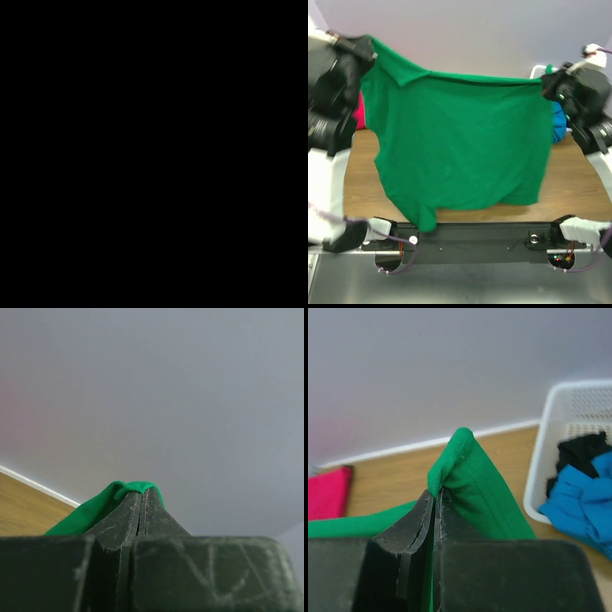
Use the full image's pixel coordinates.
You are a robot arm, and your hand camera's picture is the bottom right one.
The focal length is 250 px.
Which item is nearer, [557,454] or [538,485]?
[538,485]

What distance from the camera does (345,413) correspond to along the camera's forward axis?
69.8 cm

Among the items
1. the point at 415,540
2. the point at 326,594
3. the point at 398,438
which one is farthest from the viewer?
the point at 398,438

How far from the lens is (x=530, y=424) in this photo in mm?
716

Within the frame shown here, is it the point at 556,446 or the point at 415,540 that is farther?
the point at 556,446

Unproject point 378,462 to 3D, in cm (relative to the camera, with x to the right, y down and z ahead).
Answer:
(-28.2, 1.0, 85.3)

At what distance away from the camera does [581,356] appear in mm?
549

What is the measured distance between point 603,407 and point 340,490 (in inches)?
30.02

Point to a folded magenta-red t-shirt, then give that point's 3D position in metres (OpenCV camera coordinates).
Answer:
[318,495], at (-0.458, 0.116, 0.783)

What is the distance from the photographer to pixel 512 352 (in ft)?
1.78

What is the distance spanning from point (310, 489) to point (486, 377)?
67.7 cm

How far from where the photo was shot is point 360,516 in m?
0.74

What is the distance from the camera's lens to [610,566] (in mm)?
472

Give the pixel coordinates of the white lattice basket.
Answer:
(546, 441)

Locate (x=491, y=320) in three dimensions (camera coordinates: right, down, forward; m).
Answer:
(0.060, -0.270, 0.487)

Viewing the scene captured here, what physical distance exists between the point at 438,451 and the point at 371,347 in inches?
14.06

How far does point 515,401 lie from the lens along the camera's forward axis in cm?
65.6

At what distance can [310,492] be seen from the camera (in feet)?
2.64

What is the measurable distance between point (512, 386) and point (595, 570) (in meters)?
0.43
